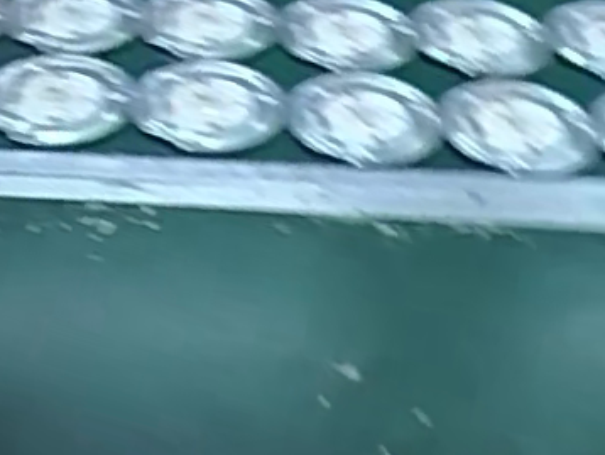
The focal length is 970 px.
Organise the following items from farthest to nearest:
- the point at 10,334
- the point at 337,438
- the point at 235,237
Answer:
the point at 235,237 → the point at 10,334 → the point at 337,438

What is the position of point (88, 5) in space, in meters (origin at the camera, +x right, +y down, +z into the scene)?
(-0.174, -0.180, 0.791)

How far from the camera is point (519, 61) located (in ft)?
2.523

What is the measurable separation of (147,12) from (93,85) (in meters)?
0.104

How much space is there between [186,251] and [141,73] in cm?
18.5

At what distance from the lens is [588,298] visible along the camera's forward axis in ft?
1.914

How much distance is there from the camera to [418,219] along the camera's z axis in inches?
24.56

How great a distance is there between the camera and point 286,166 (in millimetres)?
649

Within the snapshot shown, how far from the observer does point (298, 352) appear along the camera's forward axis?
1.778 feet

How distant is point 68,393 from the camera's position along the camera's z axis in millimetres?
521

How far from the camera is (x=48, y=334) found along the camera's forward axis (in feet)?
1.816

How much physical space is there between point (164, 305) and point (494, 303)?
0.197m

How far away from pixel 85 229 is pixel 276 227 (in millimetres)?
121

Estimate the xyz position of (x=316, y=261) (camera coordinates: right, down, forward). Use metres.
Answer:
(0.009, 0.021, 0.602)

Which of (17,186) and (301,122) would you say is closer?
(17,186)

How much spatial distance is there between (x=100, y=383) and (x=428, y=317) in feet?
0.632

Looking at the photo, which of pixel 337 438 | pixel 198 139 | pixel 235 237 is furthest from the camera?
pixel 198 139

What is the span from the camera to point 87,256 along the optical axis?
59.3 cm

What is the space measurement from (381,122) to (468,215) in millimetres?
108

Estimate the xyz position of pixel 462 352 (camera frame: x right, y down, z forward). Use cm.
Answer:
(9.0, 7.1, 54.6)

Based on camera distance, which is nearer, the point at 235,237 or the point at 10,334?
the point at 10,334

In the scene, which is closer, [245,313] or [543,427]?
[543,427]

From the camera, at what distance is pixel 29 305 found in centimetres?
56.5
